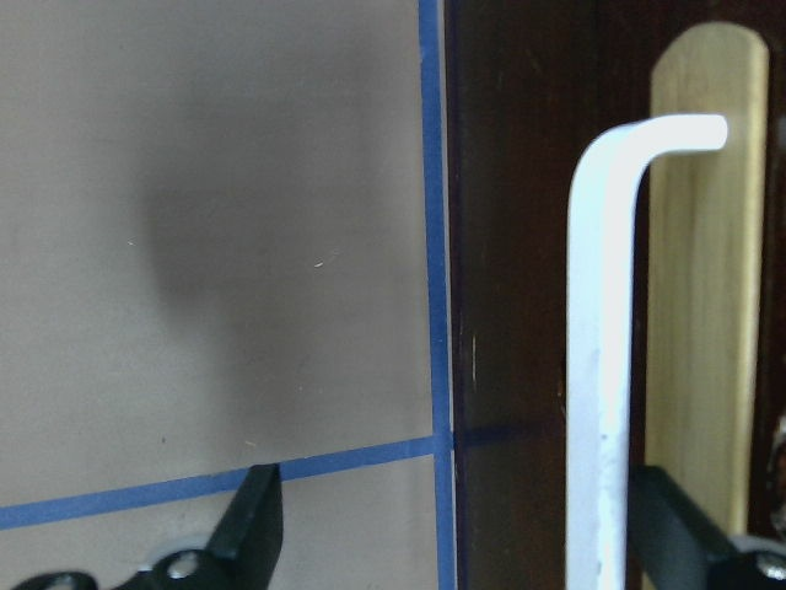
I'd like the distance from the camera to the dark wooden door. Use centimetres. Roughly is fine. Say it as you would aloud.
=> Twenty-one centimetres
